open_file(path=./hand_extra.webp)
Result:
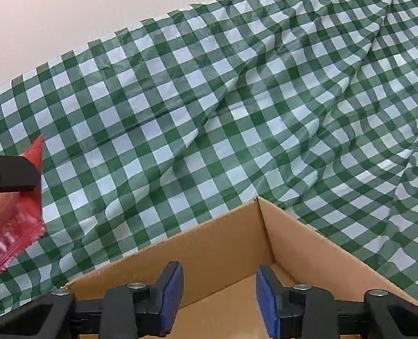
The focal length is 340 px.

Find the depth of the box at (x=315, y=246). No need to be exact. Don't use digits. Thirty-one centimetres
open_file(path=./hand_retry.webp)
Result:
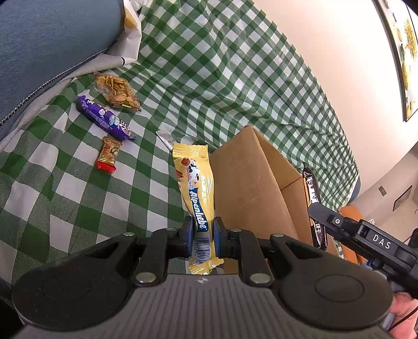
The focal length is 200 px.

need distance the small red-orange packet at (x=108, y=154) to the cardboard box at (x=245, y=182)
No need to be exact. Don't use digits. Twenty-three centimetres
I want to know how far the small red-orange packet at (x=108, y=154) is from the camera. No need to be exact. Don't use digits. Twenty-three centimetres
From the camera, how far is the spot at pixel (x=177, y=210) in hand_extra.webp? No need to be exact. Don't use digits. Sixty-four centimetres
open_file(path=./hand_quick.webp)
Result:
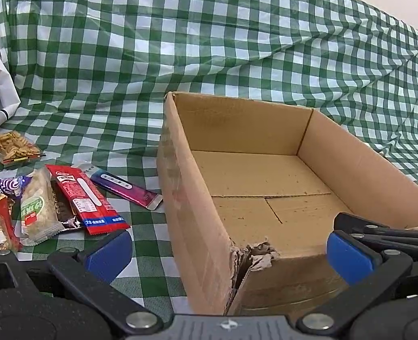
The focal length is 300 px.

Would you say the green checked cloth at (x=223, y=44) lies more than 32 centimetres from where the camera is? Yes
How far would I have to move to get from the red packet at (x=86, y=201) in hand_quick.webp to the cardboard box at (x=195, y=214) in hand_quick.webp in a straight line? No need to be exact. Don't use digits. Eighteen centimetres
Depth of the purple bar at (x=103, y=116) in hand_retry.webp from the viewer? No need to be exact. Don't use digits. Twenty-six centimetres
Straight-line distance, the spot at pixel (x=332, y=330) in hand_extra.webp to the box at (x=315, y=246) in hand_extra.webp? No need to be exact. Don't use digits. Twenty-six centimetres
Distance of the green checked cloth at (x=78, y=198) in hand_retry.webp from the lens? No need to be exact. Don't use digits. Eighteen centimetres
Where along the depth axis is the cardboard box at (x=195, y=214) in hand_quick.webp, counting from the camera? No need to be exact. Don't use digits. Twenty-five centimetres
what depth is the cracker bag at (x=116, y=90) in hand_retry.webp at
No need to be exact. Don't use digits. Thirty-one centimetres
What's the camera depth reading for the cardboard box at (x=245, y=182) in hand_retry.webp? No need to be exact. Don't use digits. Thirty-three centimetres
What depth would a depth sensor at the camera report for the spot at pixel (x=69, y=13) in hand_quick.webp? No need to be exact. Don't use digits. Fifty-three centimetres
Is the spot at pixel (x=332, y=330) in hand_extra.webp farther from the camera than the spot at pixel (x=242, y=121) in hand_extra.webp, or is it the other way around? The spot at pixel (x=242, y=121) in hand_extra.webp
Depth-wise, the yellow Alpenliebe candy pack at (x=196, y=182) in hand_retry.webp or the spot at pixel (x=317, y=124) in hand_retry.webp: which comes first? The yellow Alpenliebe candy pack at (x=196, y=182) in hand_retry.webp
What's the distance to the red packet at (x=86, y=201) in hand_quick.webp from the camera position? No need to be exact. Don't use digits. Thirty-six centimetres
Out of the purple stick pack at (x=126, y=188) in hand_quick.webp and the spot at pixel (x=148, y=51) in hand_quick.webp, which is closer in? The purple stick pack at (x=126, y=188) in hand_quick.webp
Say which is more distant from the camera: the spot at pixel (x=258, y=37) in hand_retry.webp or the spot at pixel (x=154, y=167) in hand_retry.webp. The spot at pixel (x=258, y=37) in hand_retry.webp
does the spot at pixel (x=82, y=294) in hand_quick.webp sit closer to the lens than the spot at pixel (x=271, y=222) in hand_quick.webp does Yes
